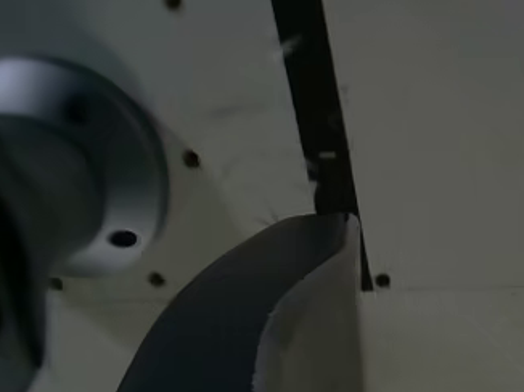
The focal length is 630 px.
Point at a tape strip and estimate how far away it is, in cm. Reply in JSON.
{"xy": [314, 71], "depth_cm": 25.6}
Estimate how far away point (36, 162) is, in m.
0.243
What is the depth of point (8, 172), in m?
0.221
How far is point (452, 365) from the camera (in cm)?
31.7
